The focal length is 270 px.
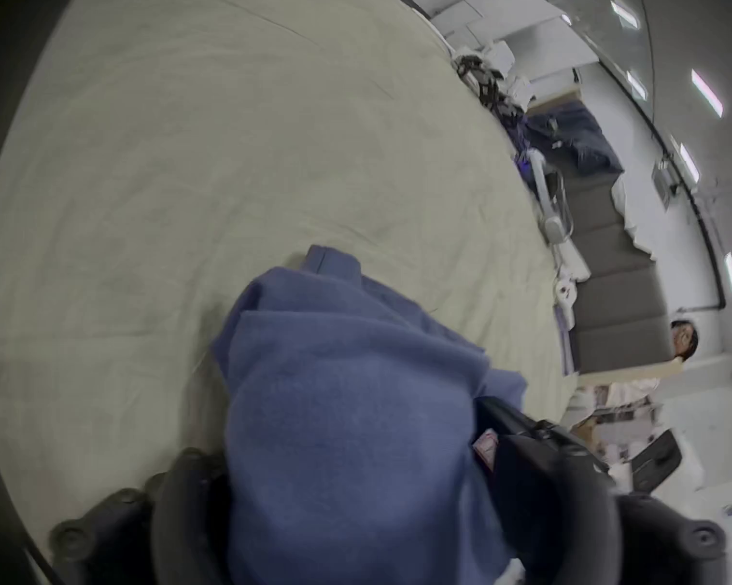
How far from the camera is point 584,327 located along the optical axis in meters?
0.695

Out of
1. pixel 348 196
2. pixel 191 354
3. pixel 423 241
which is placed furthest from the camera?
pixel 423 241

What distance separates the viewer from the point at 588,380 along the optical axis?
682 millimetres

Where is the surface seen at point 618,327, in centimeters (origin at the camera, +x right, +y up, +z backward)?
(79.5, -9.5, -61.2)

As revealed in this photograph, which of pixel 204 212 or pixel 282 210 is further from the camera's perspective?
pixel 282 210

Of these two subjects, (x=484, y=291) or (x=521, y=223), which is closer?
(x=484, y=291)

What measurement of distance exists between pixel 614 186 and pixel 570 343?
1.888ft

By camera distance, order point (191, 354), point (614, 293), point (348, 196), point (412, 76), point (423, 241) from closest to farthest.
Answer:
point (191, 354), point (348, 196), point (423, 241), point (412, 76), point (614, 293)

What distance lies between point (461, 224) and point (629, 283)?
819 millimetres

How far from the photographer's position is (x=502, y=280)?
0.283m

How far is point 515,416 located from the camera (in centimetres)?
12.4

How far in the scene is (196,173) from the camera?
86 millimetres

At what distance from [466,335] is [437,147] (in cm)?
19.2

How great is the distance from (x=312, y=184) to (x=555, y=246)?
889 mm

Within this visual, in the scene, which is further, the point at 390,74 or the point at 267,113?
the point at 390,74

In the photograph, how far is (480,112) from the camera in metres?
0.544

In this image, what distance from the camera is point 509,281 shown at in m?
0.300

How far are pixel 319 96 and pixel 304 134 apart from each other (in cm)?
4.3

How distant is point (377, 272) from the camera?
14.0cm

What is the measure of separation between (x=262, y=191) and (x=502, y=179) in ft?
1.594

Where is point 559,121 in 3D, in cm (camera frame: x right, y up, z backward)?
(71.8, 68.7, -74.5)

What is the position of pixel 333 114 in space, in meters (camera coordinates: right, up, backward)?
(-0.022, 0.112, -0.150)

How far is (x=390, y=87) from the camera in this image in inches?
8.71
